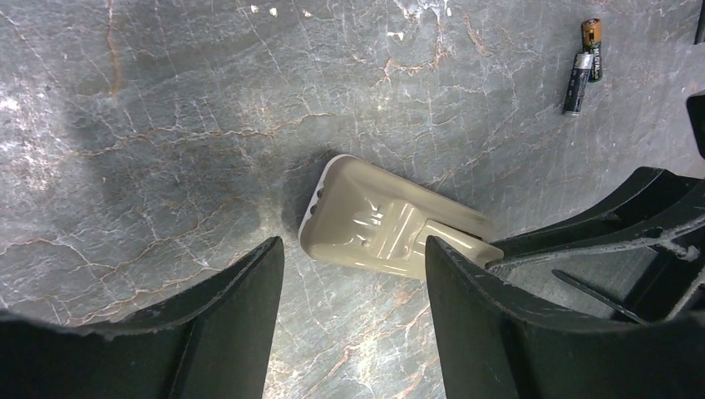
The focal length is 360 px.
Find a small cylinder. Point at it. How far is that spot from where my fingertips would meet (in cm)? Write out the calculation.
Where the fingertips would meet: pixel (353, 245), depth ≈ 14.9 cm
Small cylinder: pixel (584, 57), depth ≈ 23.7 cm
Ahead = object depth − fingertip depth = 23.7 − 14.9 = 8.8 cm
Right of the fingertips ≈ 15.3 cm
Down from the fingertips ≈ -11.4 cm
Total distance = √(ahead² + right² + down²) = √(8.8² + 15.3² + (-11.4)²) = 21.0 cm
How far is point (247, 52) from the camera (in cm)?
13.3
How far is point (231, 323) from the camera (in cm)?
8.7
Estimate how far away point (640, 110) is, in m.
0.32
